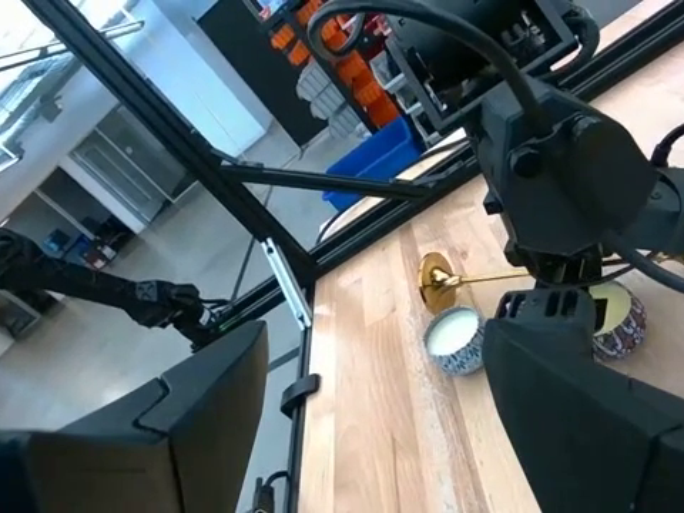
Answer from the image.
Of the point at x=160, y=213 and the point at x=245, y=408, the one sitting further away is the point at x=160, y=213.
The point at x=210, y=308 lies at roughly 0.843 m from the camera.
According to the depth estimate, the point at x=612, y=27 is 0.701 m from the camera.
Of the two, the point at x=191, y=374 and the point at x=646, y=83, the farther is the point at x=646, y=83.
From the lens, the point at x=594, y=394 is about 0.068 m away.
